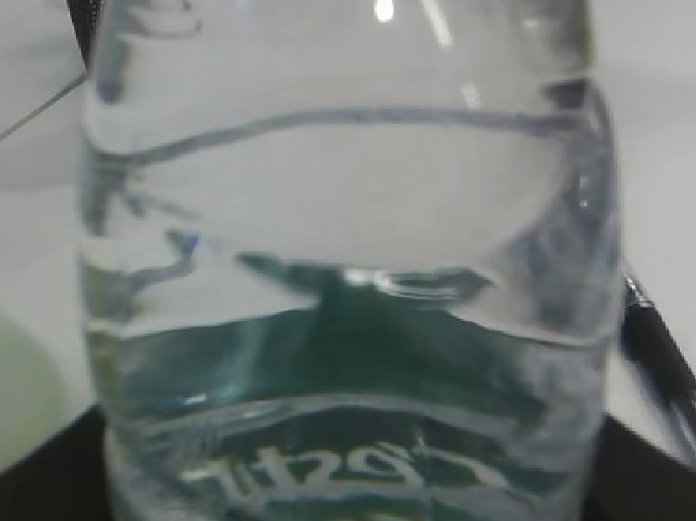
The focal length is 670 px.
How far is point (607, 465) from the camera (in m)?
0.074
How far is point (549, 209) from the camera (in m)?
0.249
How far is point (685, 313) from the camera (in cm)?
21.0
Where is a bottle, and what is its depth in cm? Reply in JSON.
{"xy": [348, 244], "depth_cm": 23.0}
